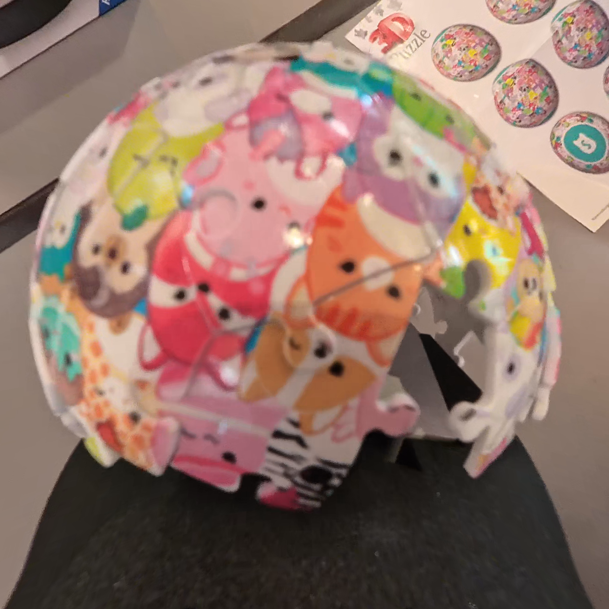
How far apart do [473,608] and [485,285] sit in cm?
4.6

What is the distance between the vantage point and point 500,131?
169mm

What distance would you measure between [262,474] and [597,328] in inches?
8.54

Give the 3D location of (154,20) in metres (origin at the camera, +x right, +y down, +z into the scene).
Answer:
(-0.107, -0.203, 0.183)

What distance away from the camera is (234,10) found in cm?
18.3

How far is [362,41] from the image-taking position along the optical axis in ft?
0.584

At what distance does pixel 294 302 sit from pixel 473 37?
0.264 m

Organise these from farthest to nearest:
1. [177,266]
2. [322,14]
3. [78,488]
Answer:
[322,14], [78,488], [177,266]

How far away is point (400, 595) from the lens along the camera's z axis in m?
0.037

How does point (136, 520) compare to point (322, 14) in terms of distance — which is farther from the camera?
point (322, 14)

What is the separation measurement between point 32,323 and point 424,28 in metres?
0.271

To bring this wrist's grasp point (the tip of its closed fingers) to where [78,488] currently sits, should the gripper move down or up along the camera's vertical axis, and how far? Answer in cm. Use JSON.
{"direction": "down", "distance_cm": 4.7}

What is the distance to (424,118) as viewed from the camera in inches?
1.52

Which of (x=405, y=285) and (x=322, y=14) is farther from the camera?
(x=322, y=14)

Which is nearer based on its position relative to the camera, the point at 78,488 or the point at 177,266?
the point at 177,266

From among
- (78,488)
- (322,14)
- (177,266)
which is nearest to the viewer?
(177,266)

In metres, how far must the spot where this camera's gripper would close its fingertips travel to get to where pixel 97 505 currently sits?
0.112

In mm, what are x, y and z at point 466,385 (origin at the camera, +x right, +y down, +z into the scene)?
(46, 23, 72)

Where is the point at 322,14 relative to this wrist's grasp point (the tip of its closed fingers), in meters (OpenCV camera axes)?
(0.014, -0.196, 0.038)

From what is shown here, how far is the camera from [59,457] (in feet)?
0.185

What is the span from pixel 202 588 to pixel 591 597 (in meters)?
0.059

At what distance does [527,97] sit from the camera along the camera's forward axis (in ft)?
0.563

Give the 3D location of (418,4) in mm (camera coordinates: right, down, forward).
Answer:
(81, -212, 180)

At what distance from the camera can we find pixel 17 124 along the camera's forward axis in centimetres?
17.6

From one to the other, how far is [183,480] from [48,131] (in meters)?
0.249

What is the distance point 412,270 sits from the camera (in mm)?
31

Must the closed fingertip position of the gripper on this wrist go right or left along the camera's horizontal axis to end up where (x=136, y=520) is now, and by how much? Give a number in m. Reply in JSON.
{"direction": "left", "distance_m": 0.028}
